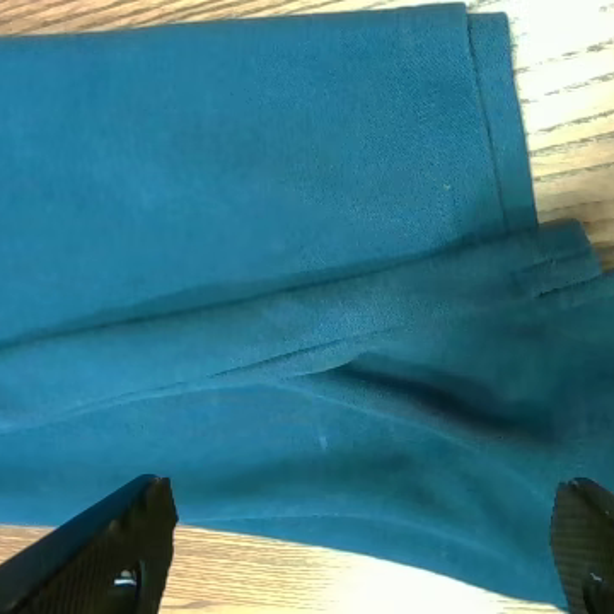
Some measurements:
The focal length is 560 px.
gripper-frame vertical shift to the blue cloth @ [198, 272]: Down by 2.1 centimeters
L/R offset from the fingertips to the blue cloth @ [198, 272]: Left by 7.6 centimeters
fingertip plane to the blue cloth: 16.7 centimeters
